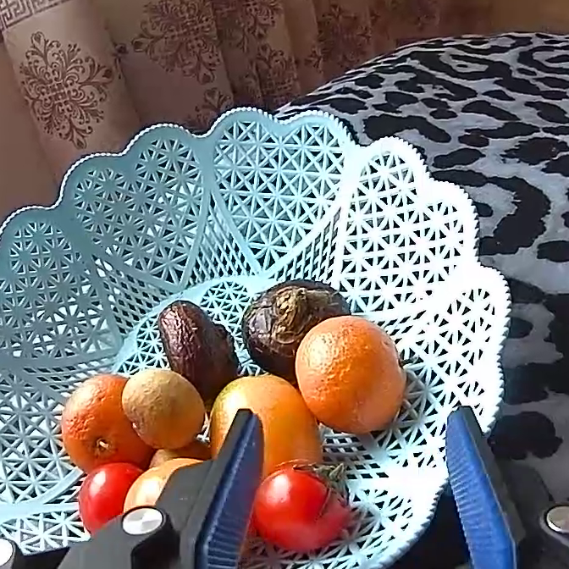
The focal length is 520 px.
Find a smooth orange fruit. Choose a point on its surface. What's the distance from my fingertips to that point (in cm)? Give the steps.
Where the fingertips would meet: at (359, 431), depth ≈ 12.9 cm
Smooth orange fruit: at (351, 380), depth ≈ 15.8 cm
Forward = object depth − fingertip depth = 15.8 − 12.9 = 2.9 cm
Right of the fingertips ≈ -0.2 cm
Down from the fingertips ≈ -0.8 cm
Straight-line distance = √(forward² + right² + down²) = √(2.9² + (-0.2)² + (-0.8)²) = 3.0 cm
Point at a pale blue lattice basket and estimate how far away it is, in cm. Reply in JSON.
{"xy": [248, 204], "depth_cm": 24.8}
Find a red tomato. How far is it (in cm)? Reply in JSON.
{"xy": [102, 491], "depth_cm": 14.0}
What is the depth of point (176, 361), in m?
0.174
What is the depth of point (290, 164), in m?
0.240
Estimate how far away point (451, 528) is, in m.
0.156
